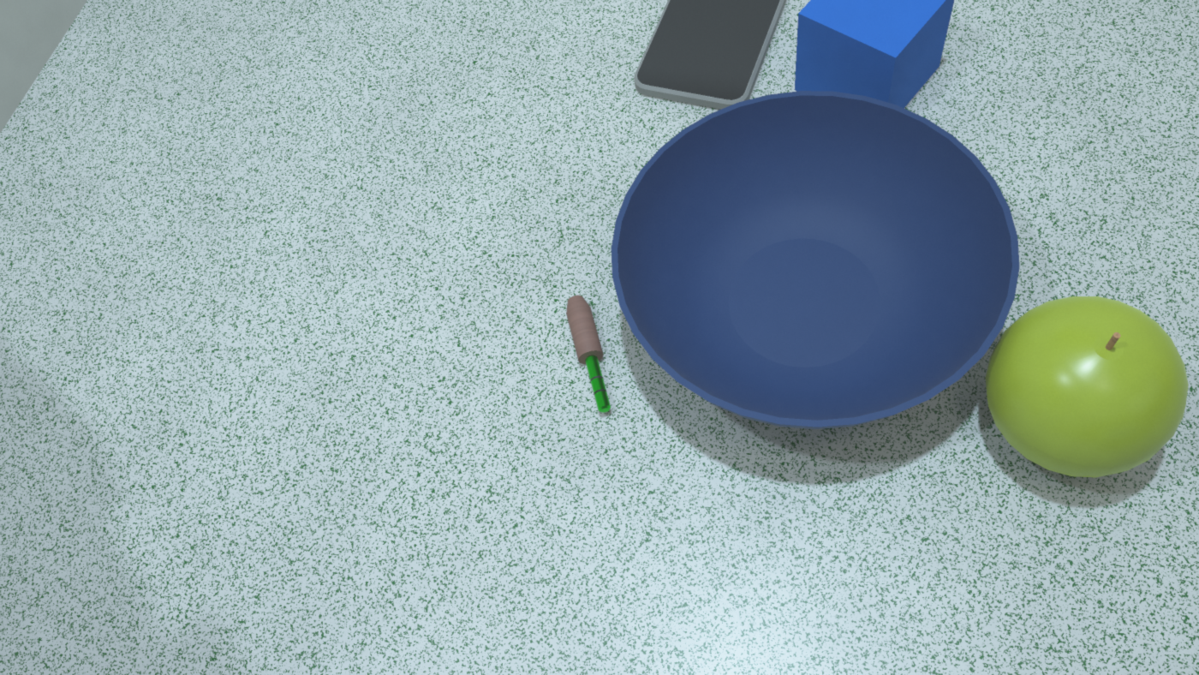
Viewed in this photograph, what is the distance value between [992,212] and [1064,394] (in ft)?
0.327

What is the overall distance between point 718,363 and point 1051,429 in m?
0.148

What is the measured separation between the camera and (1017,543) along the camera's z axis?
1.389 ft

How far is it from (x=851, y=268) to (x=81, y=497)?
1.333 ft

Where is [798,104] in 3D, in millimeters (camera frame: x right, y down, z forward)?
(99, -116, 488)

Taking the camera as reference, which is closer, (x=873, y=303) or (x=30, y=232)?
(x=873, y=303)

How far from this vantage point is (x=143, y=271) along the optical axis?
56.2cm

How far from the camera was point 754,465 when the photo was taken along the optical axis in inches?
17.96

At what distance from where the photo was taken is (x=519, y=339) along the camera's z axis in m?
0.506

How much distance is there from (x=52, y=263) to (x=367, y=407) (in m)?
0.229

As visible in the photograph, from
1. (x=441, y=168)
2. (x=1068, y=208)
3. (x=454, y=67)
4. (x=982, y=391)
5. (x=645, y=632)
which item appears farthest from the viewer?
(x=454, y=67)

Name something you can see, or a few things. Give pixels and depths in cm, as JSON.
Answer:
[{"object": "cube", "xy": [870, 46], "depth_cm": 49.1}]

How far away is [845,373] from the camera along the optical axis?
1.529 ft

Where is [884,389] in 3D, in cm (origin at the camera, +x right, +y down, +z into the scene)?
(12.9, 2.3, 44.5)

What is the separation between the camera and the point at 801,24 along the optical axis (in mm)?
513

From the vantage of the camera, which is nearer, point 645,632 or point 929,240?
point 645,632

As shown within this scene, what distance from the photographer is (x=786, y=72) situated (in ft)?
1.855

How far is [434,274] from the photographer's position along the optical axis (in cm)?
53.3
